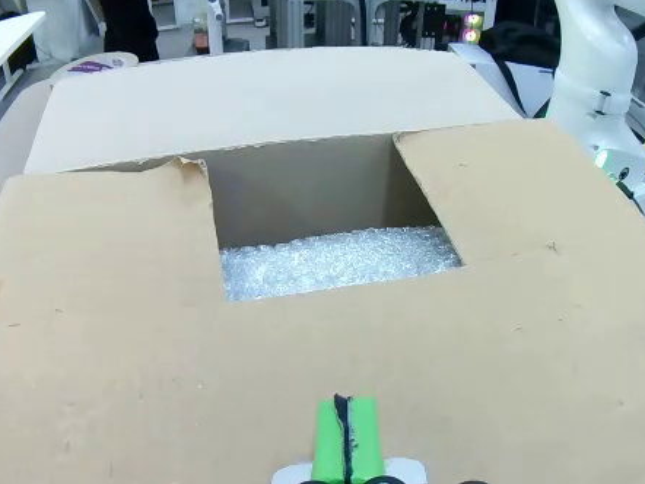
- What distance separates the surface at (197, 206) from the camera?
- Close to 263 millimeters.
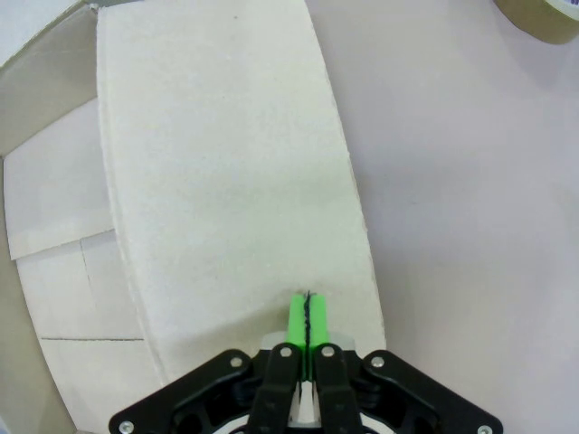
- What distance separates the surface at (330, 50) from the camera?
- Close to 210 millimeters.
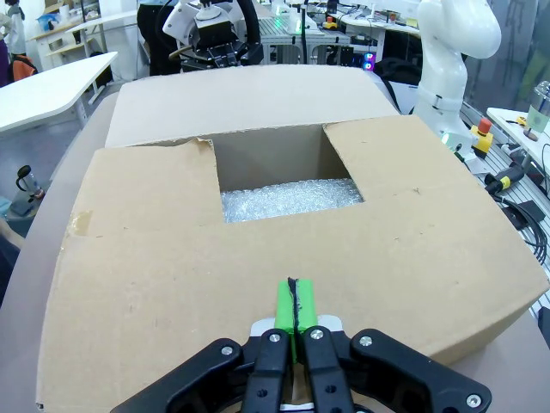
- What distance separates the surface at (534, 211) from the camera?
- Close to 559 millimeters.
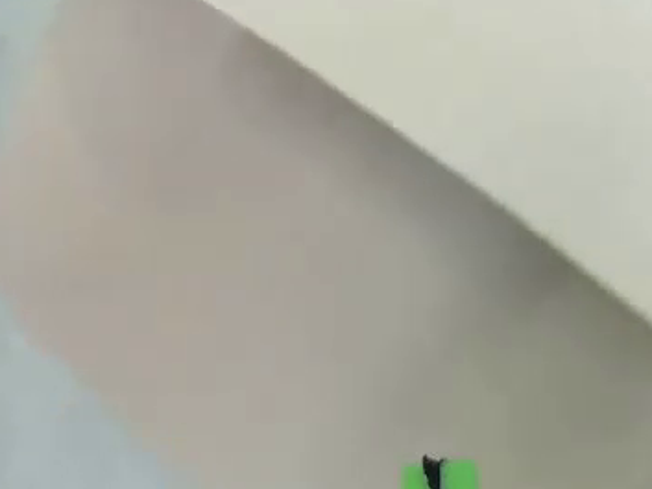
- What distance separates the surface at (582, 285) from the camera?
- Close to 395 millimeters.
